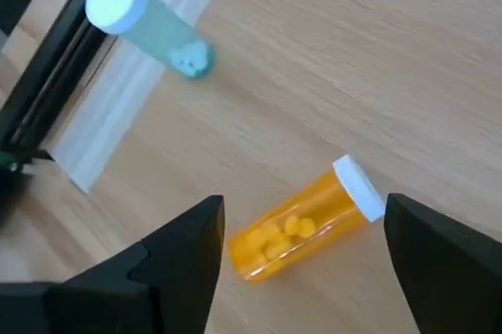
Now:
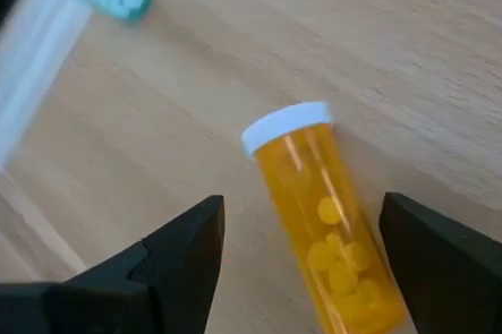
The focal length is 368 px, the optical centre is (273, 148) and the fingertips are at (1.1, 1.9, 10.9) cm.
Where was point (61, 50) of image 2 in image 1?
[140, 97]
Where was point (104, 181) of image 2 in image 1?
[172, 201]
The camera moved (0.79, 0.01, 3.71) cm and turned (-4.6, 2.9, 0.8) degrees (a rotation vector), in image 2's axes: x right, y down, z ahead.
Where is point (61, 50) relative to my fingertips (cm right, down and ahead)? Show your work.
In image 1: (140, 97)
Lens distortion: small
Corrected for the turn = (140, 97) rotated by (4.6, -2.9, -0.8) degrees = (115, 67)
Shift in x = 115 − 61 = 54 px
Pixels from centre = 115 − 273 = -158 px
Depth = (focal length × move right − pixels from centre × move ahead) / shift = (368 × 0.79 − (-158) × 3.71) / 54 = (290.72 − (-586.18)) / 54 = 876.9 / 54 = 16.2 cm
Right of the camera = (x − centre x) × depth / focal length = (61 − 273) × 16.2 / 368 = -9.3 cm
Down from the camera = (y − centre y) × depth / focal length = (50 − 148) × 16.2 / 368 = -4.3 cm
Offset = (right, down, depth) − fingertips = (-9.3, -4.3, 16.2) − (1.1, 1.9, 10.9) = (-10.4, -6.2, 5.3) cm
Between the fingers? no
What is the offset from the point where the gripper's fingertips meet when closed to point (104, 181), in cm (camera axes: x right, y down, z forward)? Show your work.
In image 1: (172, 201)
Lens distortion: small
Corrected for the turn = (172, 201) rotated by (4.6, -2.9, -0.8) degrees = (153, 173)
Shift in x = 153 − 104 = 49 px
Pixels from centre = 153 − 273 = -120 px
Depth = (focal length × move right − pixels from centre × move ahead) / shift = (368 × 0.79 − (-120) × 3.71) / 49 = (290.72 − (-445.2)) / 49 = 735.92 / 49 = 15.0 cm
Right of the camera = (x − centre x) × depth / focal length = (104 − 273) × 15.0 / 368 = -6.9 cm
Down from the camera = (y − centre y) × depth / focal length = (181 − 148) × 15.0 / 368 = 1.3 cm
Offset = (right, down, depth) − fingertips = (-6.9, 1.3, 15.0) − (1.1, 1.9, 10.9) = (-8.0, -0.6, 4.1) cm
Between the fingers? no
